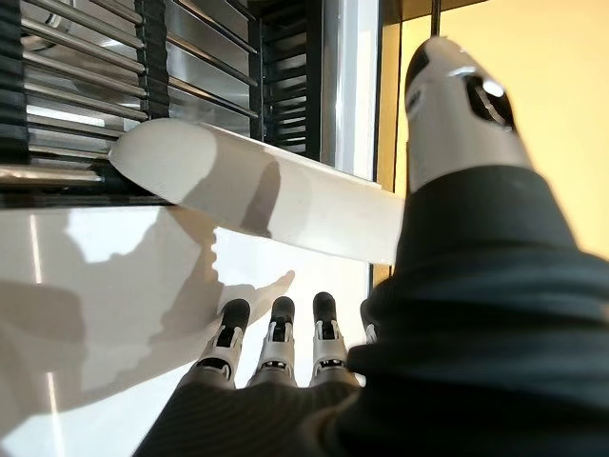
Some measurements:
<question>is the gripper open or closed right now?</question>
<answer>it's open, with its fingers extended.</answer>
<question>Distance of the point at <256, 194> relative to the spot at pixel <575, 221> in centimeters? Number only.</question>
<answer>40.0</answer>
<question>Which is farther away in this picture, the spot at pixel <58, 385> or the spot at pixel <132, 367>?</question>
<answer>spot at pixel <132, 367></answer>
<question>Tell me if the spot at pixel <430, 16> is farther away than the spot at pixel <167, 174>. (Y/N)</question>
<answer>Y.</answer>
<question>Let me check the distance from the spot at pixel <167, 174> to the spot at pixel <30, 294>. Answer in centimeters. Number only.</question>
<answer>5.8</answer>
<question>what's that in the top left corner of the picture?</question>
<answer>it's a rack of shiny metal bars with dark supports.</answer>
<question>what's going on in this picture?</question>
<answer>a robot hand with black and silver fingers is reaching over a shiny white surface, near a long white rounded object and some metal bars.</answer>
